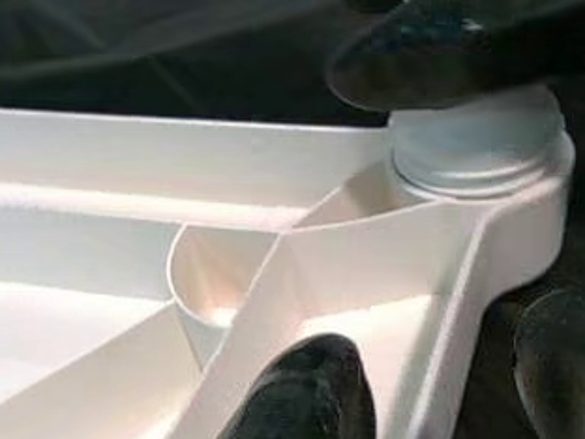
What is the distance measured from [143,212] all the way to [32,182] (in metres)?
0.049

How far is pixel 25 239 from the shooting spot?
9.33 inches

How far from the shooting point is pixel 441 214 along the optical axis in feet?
0.614

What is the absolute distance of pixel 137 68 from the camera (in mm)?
339

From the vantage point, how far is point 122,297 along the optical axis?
0.233 metres

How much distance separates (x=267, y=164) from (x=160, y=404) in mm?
77

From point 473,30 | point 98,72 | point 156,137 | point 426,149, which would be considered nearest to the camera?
point 473,30

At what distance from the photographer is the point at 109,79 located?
0.333 meters

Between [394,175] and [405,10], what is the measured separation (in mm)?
55

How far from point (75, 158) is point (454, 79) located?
0.145 m

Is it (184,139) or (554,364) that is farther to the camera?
(184,139)

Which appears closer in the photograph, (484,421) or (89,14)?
(484,421)

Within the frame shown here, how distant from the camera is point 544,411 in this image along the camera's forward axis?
0.294 feet

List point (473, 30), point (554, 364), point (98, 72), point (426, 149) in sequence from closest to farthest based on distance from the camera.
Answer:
point (554, 364), point (473, 30), point (426, 149), point (98, 72)

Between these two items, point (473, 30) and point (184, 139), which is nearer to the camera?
point (473, 30)

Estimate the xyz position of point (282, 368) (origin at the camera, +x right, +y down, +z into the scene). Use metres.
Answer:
(-0.001, 0.017, 0.087)

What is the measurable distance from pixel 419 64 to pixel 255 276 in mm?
65

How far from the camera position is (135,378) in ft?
0.631

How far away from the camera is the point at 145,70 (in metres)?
0.337

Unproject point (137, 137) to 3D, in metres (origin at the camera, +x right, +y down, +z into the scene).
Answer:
(-0.047, -0.025, 0.245)

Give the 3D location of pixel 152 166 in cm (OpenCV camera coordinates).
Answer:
(-4.4, -1.7, 25.0)

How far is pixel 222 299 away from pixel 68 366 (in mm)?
48

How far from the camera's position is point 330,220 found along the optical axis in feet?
0.694
